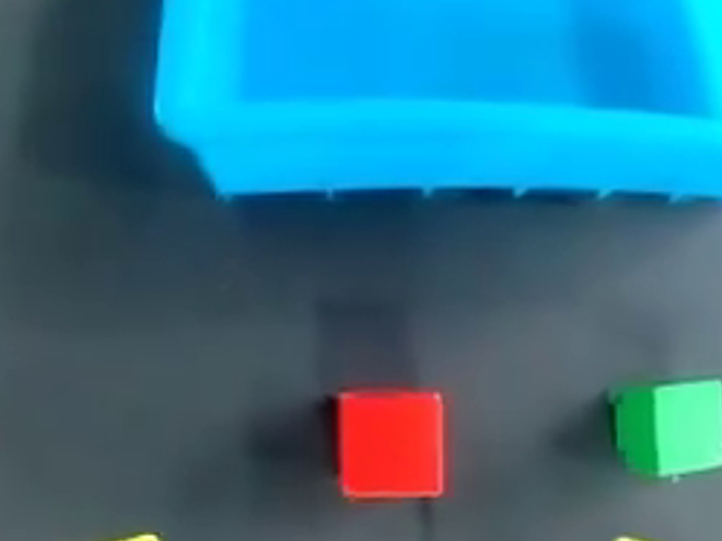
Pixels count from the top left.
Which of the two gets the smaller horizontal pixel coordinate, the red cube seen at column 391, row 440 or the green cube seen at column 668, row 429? the red cube
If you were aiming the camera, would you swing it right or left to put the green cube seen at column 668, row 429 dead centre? right
